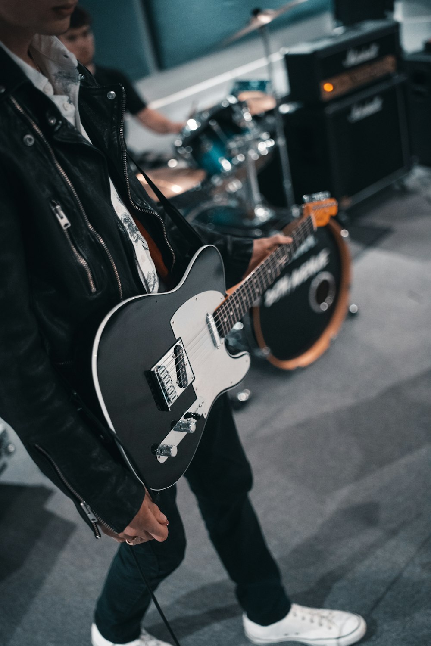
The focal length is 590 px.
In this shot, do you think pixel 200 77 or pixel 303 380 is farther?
pixel 200 77

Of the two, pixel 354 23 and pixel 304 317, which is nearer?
pixel 304 317

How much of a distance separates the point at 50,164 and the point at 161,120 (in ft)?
7.99

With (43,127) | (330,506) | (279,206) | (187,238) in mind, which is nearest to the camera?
(43,127)

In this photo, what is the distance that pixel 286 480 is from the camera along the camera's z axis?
1949mm

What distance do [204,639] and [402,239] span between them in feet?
8.00

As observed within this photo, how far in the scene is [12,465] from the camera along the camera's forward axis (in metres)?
2.27

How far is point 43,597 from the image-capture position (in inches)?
67.5

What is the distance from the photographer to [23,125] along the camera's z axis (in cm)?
83

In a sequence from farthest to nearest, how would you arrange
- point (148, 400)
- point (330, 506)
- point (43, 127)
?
point (330, 506)
point (148, 400)
point (43, 127)

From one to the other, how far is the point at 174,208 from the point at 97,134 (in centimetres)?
24

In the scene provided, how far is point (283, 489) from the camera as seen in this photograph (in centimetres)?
192

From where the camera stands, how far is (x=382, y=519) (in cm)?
174

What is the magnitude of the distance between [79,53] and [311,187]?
162 cm

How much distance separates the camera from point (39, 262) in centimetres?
88

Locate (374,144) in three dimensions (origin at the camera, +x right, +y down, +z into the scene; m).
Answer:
(0.97, -1.09, 3.61)

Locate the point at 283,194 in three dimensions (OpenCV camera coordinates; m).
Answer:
(0.44, -0.83, 3.81)

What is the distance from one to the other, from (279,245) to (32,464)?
4.52ft

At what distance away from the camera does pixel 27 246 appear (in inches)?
34.3

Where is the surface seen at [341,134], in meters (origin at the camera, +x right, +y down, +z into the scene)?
(0.73, -1.09, 3.43)

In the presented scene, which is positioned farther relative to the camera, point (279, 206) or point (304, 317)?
point (279, 206)

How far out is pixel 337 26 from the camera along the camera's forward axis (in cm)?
411

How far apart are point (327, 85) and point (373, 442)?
215 centimetres
